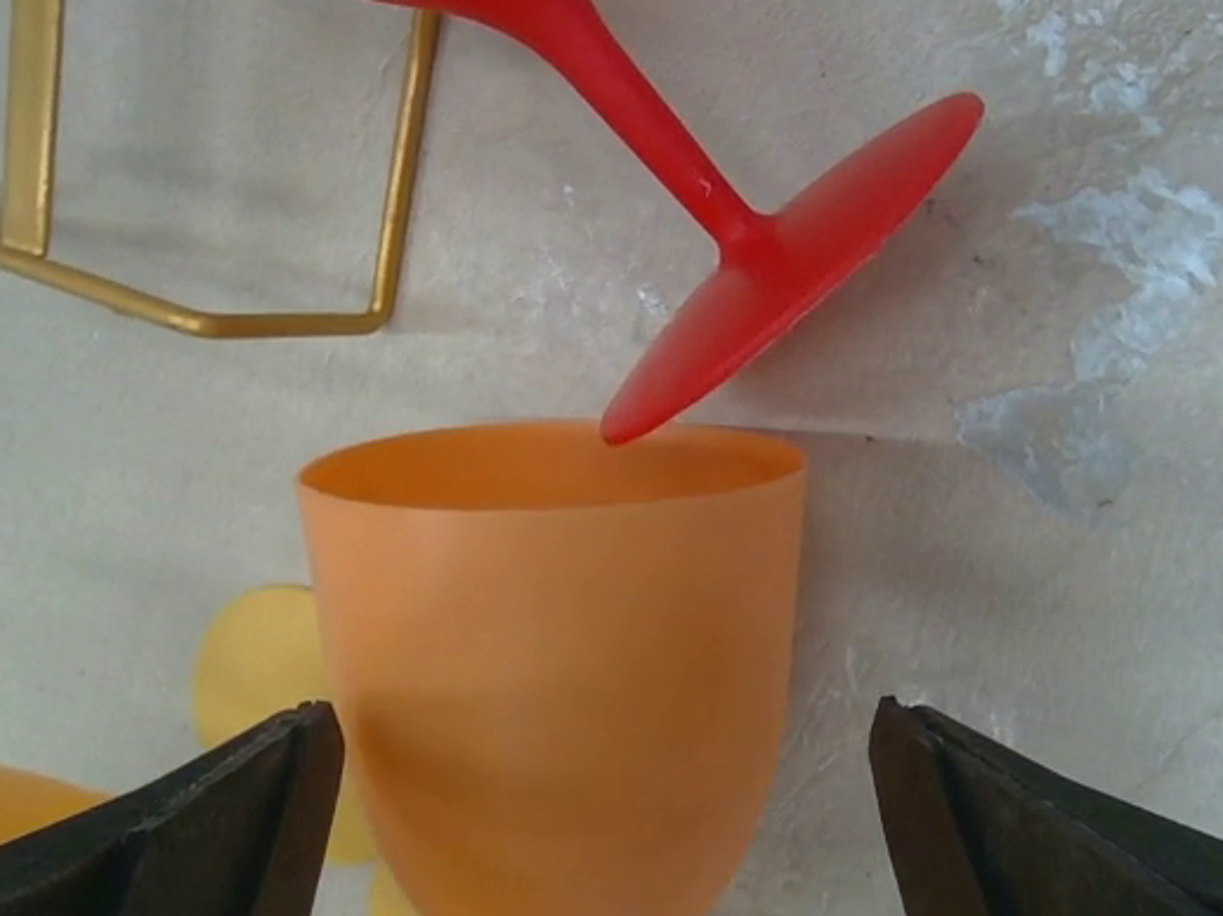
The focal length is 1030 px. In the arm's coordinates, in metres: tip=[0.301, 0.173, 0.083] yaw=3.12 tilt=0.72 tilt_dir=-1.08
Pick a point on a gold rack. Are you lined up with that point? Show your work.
Gold rack: pixel (8, 234)
Where the gripper would land, going straight down: (607, 695)
Offset right in the image: about -0.138 m
Offset up in the image: about 0.070 m
Image right, in the arm's axes = (cos(yaw), sin(yaw)) = (cos(3.12), sin(3.12)) = (-1.000, 0.022)
Image up, in the arm's axes = (-sin(yaw), cos(yaw)) = (-0.022, -1.000)
Move = offset right * image right + offset up * image up = -0.138 * (-1.000, 0.022) + 0.070 * (-0.022, -1.000) = (0.136, -0.073) m
New position = tip + move = (0.301, 0.173) + (0.136, -0.073) = (0.437, 0.100) m
Distance to move = sqrt(0.136^2 + (-0.073)^2) = 0.154 m
Lined up (within 0.02 m)? 0.154 >= 0.02, so no
